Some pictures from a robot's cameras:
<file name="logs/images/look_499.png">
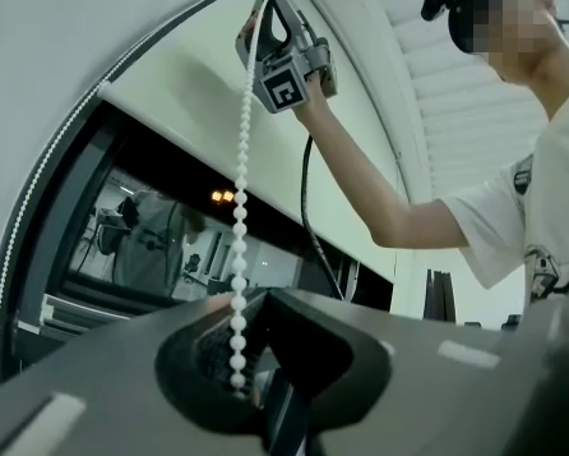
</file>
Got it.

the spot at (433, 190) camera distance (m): 2.229
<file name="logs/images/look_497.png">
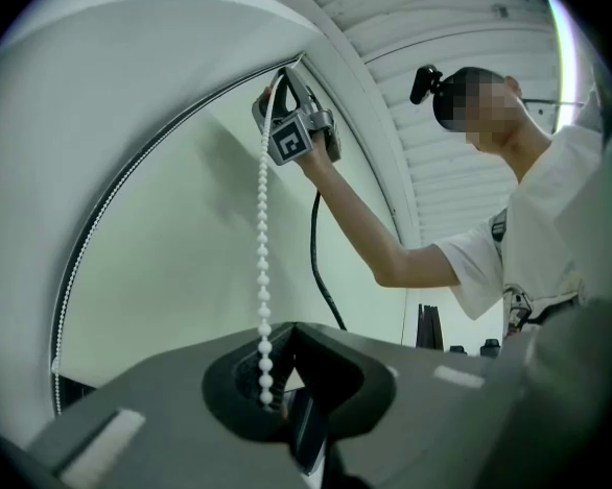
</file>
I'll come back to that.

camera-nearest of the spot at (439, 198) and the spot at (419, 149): spot at (419, 149)
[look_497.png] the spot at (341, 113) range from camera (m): 0.883
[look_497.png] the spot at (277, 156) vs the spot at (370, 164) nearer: spot at (277, 156)
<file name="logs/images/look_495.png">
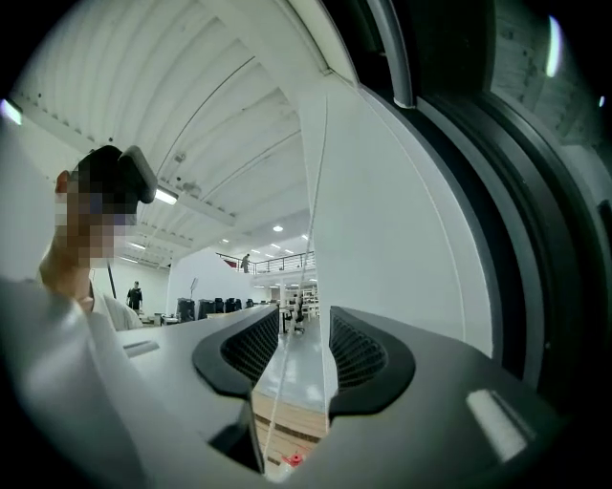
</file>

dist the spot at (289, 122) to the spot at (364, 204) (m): 1.273
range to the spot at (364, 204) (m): 0.204
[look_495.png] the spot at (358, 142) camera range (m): 0.236
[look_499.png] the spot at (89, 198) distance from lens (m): 0.184
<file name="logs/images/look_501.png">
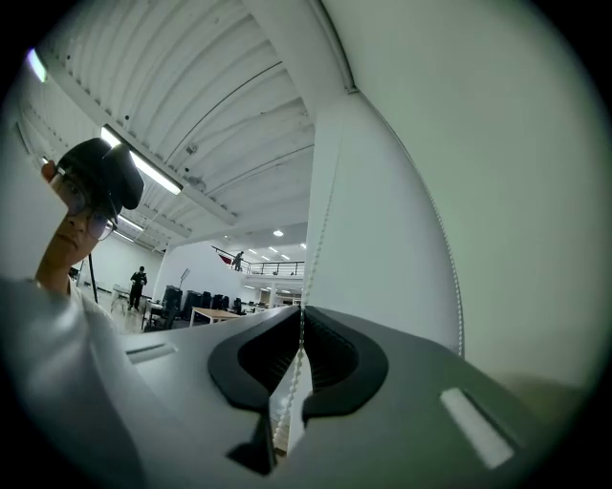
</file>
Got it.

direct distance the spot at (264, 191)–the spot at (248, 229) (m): 0.751
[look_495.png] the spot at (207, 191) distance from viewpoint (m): 1.650
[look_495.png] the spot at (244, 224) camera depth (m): 2.127
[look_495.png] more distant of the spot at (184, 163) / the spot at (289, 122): spot at (184, 163)
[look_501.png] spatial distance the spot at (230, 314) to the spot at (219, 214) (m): 2.413
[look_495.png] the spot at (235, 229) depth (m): 2.243
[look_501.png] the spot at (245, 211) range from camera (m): 2.116
